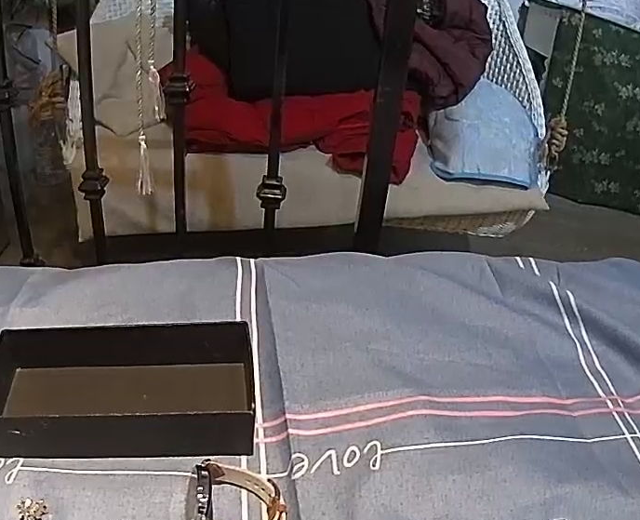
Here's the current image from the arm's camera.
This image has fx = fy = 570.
Question: Give me the depth of pixel (366,366). Round it. Tell me briefly.
Answer: Maybe 44 centimetres.

Question: Let me check the distance from pixel (246,486) to pixel (398,103). Round it. Tell me briefly.
Answer: Straight line: 44 centimetres.

Question: How much distance separates the camera from pixel (398,103)? Round it. Tell me briefly.
Answer: Estimated at 62 centimetres.

Question: Who is nearer to the camera, pixel (592,310) or pixel (241,71)? Answer in a sentence.
Answer: Pixel (592,310) is nearer the lens.

Question: how far away is pixel (141,423) from the camera in this shot
Round it. Tell me briefly.
Answer: Maybe 35 centimetres.

